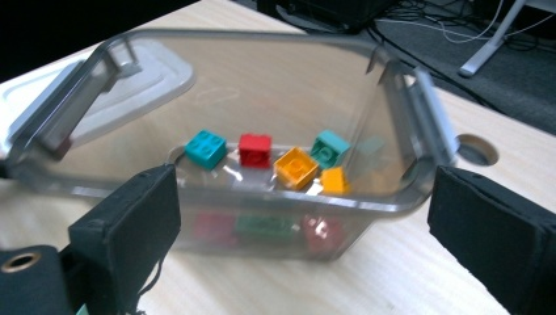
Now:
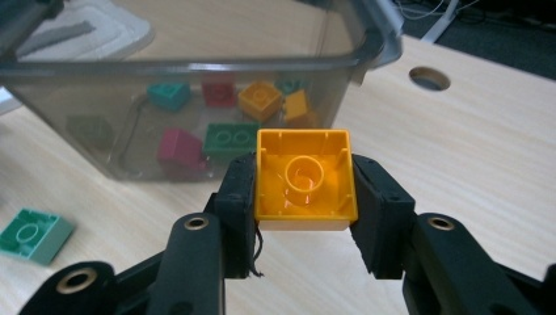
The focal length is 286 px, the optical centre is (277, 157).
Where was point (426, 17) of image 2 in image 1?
[471, 41]
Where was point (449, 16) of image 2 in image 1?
[496, 41]
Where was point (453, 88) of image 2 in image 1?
[501, 163]
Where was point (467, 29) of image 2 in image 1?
[516, 56]
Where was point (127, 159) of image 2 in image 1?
hidden
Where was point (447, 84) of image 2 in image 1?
[495, 158]
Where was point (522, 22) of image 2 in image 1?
out of view
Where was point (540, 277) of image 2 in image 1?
out of view
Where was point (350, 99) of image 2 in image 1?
hidden
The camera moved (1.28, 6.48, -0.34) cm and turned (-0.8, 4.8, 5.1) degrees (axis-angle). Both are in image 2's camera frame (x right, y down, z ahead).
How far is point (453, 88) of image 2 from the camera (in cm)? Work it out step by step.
Match in image 1: (501, 163)
Lens distortion: small
With the camera's turn undone = (501, 163) rotated by (0.8, -4.8, -5.1) degrees = (464, 141)
Parallax in y = 141 − 88 = 53 px
Pixels from centre = 141 − 157 = -16 px
Depth = (focal length × move down − pixels from centre × move ahead) ÷ parallax = (286 × 6.48 − (-16) × (-0.34)) ÷ 53 = (1853.28 − 5.44) ÷ 53 = 1847.84 ÷ 53 = 34.9 cm
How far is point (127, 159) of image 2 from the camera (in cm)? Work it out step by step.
Match in image 1: hidden, so can't triangulate
Depth ≈ 21.8 cm
